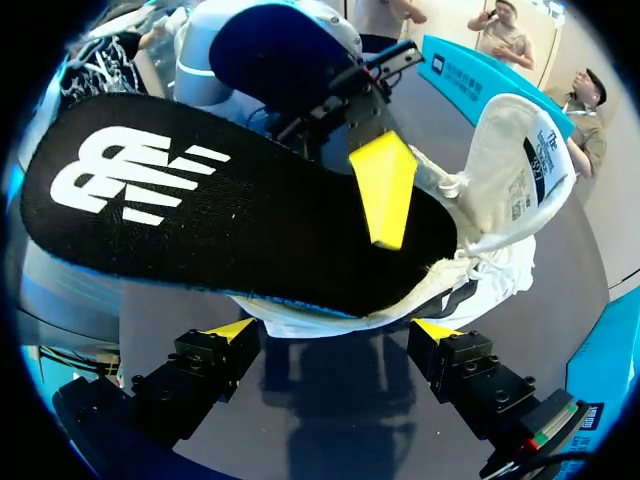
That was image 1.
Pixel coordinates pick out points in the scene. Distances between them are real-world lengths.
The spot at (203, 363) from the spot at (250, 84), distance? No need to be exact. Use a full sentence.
Measured point to point, the spot at (203, 363) and the spot at (250, 84) are 146 millimetres apart.
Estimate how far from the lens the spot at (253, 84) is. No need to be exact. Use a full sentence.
The distance from the camera to the spot at (253, 84) is 92 millimetres.
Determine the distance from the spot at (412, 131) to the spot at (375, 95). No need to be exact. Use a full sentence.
The actual distance between the spot at (412, 131) and the spot at (375, 95) is close to 257 millimetres.
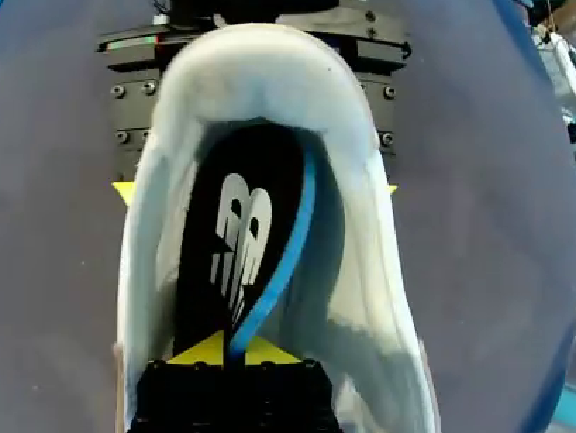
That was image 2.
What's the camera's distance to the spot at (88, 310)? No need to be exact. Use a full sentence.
The distance from the camera to the spot at (88, 310) is 146 millimetres.
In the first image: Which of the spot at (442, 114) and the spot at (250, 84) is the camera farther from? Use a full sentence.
Of the spot at (442, 114) and the spot at (250, 84), the more distant from the viewpoint is the spot at (442, 114).
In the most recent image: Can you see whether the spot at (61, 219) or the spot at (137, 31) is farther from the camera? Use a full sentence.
Between the spot at (61, 219) and the spot at (137, 31), the one lying at greater depth is the spot at (61, 219).
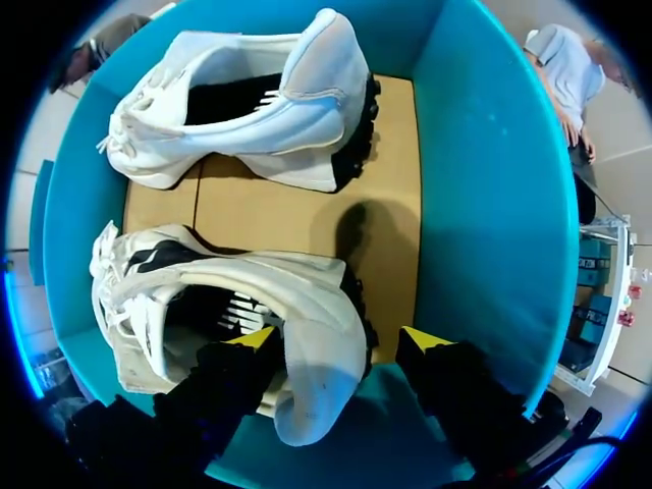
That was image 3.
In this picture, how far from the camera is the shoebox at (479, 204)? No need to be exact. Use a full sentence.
By my estimate, the shoebox at (479, 204) is 91 millimetres from the camera.
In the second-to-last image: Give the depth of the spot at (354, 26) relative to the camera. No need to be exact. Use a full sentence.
The spot at (354, 26) is at a depth of 96 millimetres.
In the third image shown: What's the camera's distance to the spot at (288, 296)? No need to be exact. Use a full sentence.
Along the camera's viewing axis, the spot at (288, 296) is 87 millimetres out.
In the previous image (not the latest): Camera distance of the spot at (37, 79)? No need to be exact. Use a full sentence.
The range from the camera to the spot at (37, 79) is 150 millimetres.
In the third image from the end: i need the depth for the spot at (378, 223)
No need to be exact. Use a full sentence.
The spot at (378, 223) is at a depth of 68 millimetres.
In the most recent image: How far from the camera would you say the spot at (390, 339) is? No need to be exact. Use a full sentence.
The scene depth at the spot at (390, 339) is 173 millimetres.
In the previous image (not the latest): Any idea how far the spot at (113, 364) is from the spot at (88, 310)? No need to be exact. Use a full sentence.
The actual distance between the spot at (113, 364) and the spot at (88, 310) is close to 38 millimetres.
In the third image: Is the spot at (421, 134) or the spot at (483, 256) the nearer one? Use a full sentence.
Of the spot at (421, 134) and the spot at (483, 256), the lower depth value goes to the spot at (483, 256).
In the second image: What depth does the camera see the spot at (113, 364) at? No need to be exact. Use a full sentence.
Seen from the camera, the spot at (113, 364) lies at a depth of 146 millimetres.
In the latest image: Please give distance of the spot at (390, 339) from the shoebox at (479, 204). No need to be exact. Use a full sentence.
The 3D distance between the spot at (390, 339) and the shoebox at (479, 204) comes to 133 millimetres.
